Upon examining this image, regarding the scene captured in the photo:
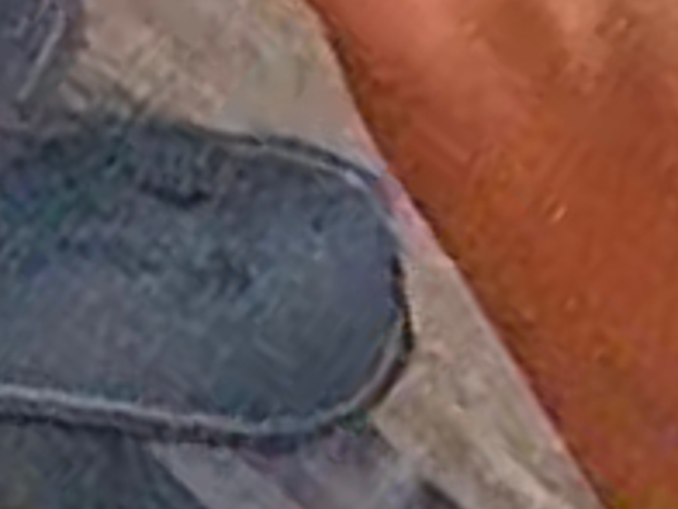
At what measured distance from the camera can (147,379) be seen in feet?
1.555

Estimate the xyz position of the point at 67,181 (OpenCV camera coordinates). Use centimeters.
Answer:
(-6.1, -1.7, 49.2)

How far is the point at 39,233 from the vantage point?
0.485m

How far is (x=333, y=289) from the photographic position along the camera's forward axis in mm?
490

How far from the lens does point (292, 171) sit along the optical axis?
50.0cm

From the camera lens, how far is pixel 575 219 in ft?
0.798

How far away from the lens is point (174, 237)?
0.490m

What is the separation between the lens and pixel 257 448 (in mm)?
470

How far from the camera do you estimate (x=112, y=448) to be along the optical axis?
1.529 feet

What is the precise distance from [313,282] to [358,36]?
0.246m

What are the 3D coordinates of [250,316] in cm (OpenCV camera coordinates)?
(-2.0, 1.4, 48.4)

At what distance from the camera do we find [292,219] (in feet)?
1.624

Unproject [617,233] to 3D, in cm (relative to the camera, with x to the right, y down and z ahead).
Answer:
(3.0, -0.2, 24.1)
